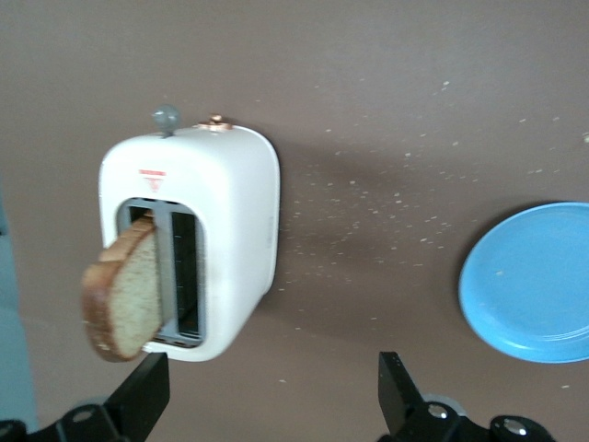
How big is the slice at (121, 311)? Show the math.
True size ≈ 9.8 cm
Edge pixels: (116, 240), (125, 360)
Size in pixels = √((125 - 116)² + (360 - 240)²) = 120 px
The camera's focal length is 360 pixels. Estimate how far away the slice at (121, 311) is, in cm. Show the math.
Distance from the camera = focal length × true size / size in pixels = 360 × 9.8 / 120 = 29.4 cm
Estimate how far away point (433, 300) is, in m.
0.453
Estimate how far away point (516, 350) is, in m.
0.430
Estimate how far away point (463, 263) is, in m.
0.430
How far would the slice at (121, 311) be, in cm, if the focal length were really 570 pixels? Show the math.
Distance from the camera = focal length × true size / size in pixels = 570 × 9.8 / 120 = 46.5 cm
